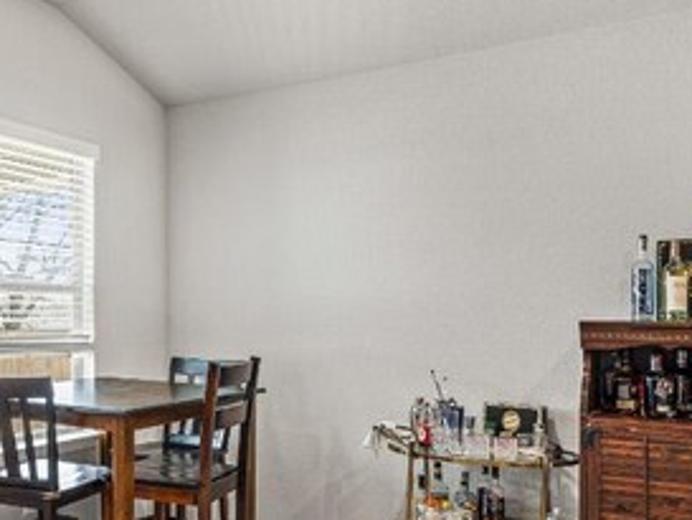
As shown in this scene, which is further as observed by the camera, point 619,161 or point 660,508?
point 619,161

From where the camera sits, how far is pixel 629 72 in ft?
11.4

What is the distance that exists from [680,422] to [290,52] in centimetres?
234

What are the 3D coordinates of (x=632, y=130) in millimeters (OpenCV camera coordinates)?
(1133, -515, 3439)

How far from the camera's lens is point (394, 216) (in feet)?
12.5

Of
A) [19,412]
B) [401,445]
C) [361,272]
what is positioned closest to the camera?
[19,412]

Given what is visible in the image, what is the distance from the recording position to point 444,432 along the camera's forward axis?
3346 millimetres

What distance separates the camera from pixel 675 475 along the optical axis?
286 centimetres

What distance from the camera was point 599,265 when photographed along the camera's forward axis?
3.42 meters

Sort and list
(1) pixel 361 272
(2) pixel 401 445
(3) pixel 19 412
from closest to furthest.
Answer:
(3) pixel 19 412, (2) pixel 401 445, (1) pixel 361 272

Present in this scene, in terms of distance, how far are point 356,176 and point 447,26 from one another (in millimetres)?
795

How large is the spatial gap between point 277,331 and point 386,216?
83 centimetres

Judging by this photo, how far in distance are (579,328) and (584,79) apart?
1.08 meters

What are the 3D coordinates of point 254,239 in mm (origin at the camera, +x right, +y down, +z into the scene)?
(-520, -106, 4122)

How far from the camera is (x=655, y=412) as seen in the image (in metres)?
2.98

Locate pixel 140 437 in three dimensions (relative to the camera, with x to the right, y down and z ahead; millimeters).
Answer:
(-1149, 991, 3996)

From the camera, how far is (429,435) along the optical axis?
324 centimetres

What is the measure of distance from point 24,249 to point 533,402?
2.41m

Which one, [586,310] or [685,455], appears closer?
[685,455]

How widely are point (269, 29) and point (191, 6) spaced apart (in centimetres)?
38

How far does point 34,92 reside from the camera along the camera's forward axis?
11.0ft

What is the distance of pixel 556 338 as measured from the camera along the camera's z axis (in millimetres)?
3462

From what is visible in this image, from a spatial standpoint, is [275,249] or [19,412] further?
[275,249]
